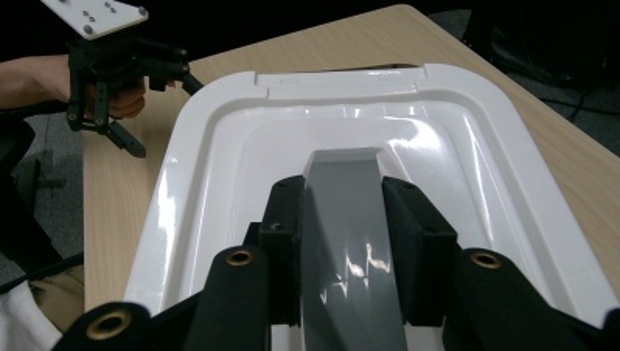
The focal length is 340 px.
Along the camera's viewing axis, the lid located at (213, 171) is 162 mm out.
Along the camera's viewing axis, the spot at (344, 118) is 177 mm out.
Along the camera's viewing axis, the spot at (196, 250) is 130 mm out.
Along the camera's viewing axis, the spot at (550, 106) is 1471 mm out.
